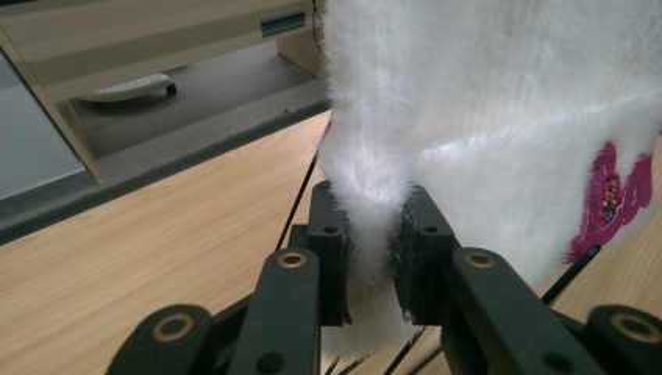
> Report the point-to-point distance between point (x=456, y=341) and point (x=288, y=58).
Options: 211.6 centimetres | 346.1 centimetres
211.6 centimetres
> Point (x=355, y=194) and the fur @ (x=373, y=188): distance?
0.5 centimetres
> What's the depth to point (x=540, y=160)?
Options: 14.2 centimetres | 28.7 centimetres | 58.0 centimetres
14.2 centimetres
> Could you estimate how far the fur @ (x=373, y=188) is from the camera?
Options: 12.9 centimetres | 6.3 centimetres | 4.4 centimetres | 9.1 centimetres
9.1 centimetres
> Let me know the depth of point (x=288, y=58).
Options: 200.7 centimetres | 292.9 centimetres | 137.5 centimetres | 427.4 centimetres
200.7 centimetres
